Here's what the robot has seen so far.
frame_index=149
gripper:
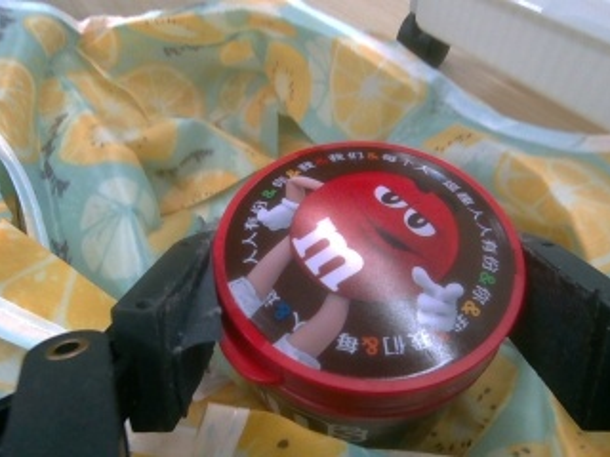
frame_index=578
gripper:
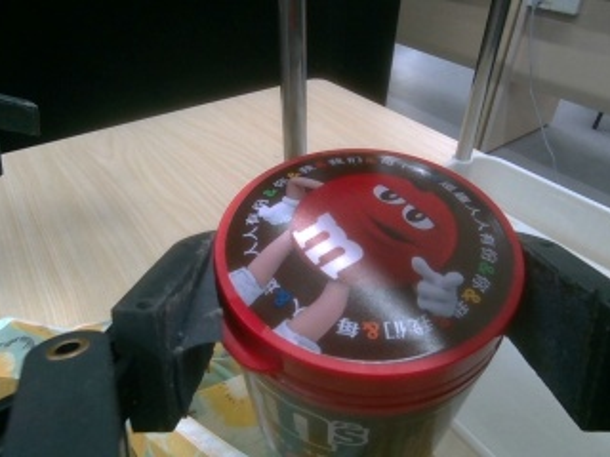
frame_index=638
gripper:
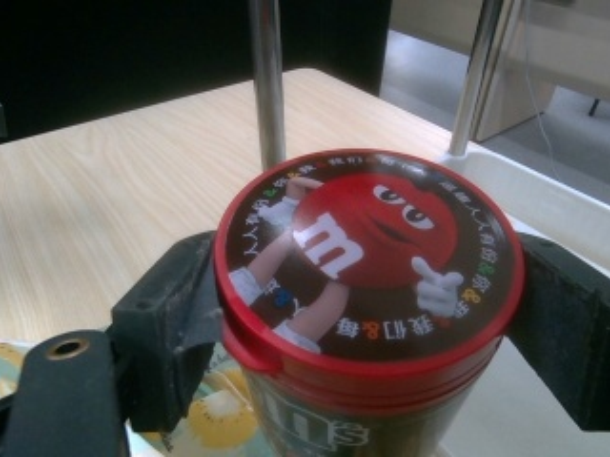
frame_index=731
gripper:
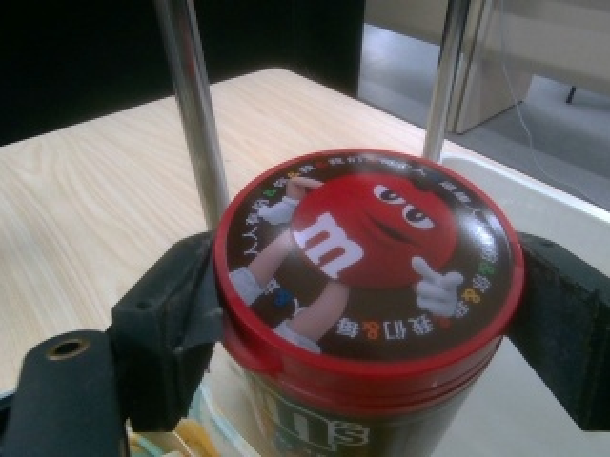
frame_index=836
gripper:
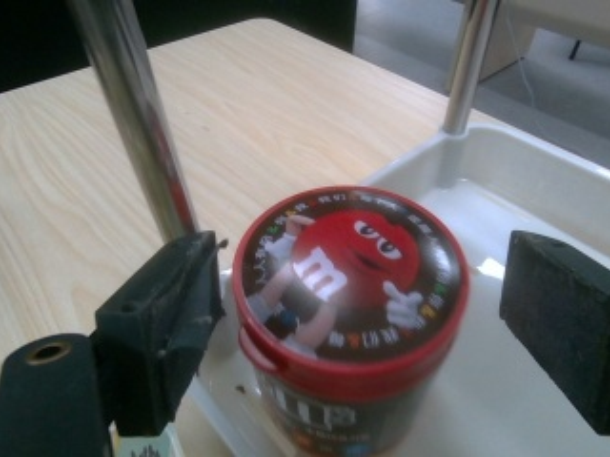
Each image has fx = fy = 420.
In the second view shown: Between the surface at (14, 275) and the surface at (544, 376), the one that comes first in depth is the surface at (544, 376).
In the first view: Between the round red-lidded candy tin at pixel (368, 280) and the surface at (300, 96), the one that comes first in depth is the round red-lidded candy tin at pixel (368, 280).
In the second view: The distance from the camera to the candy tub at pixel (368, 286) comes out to 77 mm.
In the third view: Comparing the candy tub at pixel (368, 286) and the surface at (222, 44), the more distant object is the surface at (222, 44).
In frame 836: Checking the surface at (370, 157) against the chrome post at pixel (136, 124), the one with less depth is the chrome post at pixel (136, 124).
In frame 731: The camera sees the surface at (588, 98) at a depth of 2024 mm.
